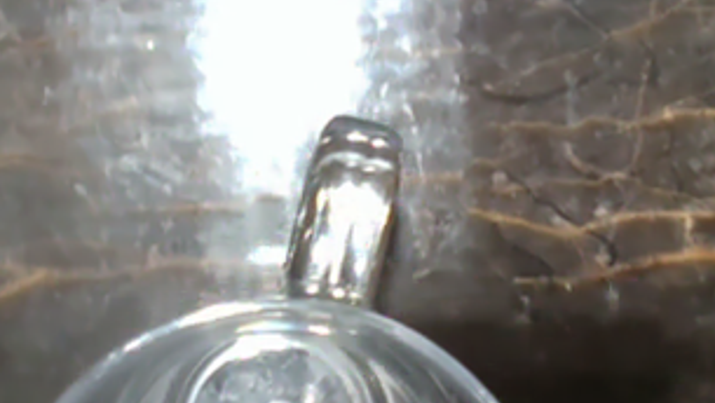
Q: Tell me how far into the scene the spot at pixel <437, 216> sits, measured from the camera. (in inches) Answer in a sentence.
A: Along the camera's viewing axis, the spot at pixel <437, 216> is 13.7 in out.
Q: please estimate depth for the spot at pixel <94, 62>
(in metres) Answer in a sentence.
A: The spot at pixel <94, 62> is at a depth of 0.344 m.
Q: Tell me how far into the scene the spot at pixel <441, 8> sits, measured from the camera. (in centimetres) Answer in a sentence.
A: Seen from the camera, the spot at pixel <441, 8> lies at a depth of 34.8 cm.
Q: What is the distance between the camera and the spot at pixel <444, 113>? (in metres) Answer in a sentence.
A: Measured from the camera, the spot at pixel <444, 113> is 0.349 m away.
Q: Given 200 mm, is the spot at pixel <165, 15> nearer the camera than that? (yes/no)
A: no
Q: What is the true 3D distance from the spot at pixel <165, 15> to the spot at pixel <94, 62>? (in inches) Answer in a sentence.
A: The distance separating the spot at pixel <165, 15> and the spot at pixel <94, 62> is roughly 1.1 in.
